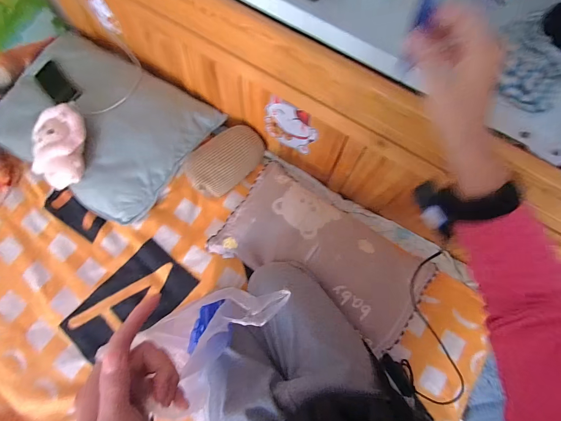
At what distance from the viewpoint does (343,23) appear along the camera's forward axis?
529 millimetres

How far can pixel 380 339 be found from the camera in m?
0.641

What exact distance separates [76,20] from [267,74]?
2.282ft

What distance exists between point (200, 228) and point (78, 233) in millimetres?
335

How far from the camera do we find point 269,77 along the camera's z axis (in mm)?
599

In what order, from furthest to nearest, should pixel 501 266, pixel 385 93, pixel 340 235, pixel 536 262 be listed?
1. pixel 340 235
2. pixel 385 93
3. pixel 501 266
4. pixel 536 262

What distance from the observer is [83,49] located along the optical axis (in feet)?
2.666

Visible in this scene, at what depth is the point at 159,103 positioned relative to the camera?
76.3 centimetres

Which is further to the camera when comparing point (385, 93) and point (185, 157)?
point (185, 157)

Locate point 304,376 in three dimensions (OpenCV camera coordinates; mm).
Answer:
(44, 303, 512)

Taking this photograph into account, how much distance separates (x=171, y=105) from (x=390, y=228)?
692 millimetres

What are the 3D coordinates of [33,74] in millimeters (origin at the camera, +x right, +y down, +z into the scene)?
(-726, -400, 826)

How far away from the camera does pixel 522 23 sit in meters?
0.449

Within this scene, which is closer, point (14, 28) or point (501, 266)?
point (501, 266)

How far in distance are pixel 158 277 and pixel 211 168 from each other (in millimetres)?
320

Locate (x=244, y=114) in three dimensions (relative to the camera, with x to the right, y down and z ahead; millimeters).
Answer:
(-99, -262, 766)

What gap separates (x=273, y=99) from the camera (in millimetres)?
647

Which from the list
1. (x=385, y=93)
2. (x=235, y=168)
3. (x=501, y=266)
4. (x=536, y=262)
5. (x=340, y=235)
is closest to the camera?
(x=536, y=262)

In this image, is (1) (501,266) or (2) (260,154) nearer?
(1) (501,266)

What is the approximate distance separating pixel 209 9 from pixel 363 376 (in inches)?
28.71

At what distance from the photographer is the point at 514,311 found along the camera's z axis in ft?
0.982

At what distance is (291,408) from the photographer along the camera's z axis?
482 millimetres

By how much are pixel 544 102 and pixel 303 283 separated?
1.632ft
